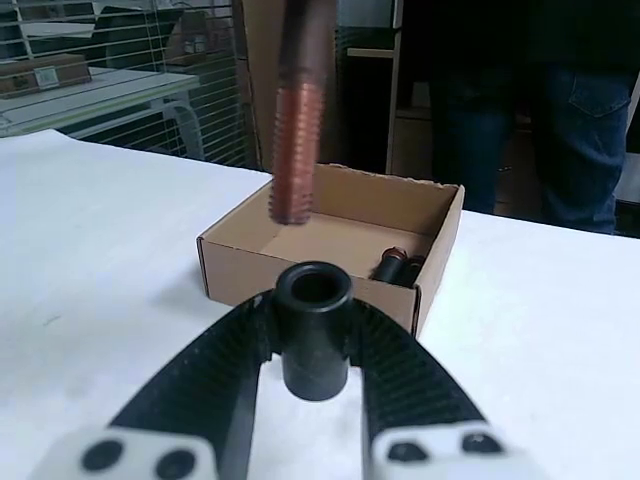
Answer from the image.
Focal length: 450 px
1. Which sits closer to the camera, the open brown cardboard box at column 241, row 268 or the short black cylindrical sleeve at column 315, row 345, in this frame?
short black cylindrical sleeve
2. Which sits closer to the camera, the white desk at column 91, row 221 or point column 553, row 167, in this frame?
white desk at column 91, row 221
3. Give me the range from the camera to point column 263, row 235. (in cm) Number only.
38.0
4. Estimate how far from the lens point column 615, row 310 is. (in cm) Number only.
30.8
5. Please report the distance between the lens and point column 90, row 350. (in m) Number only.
0.277
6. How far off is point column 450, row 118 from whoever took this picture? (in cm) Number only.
90.0
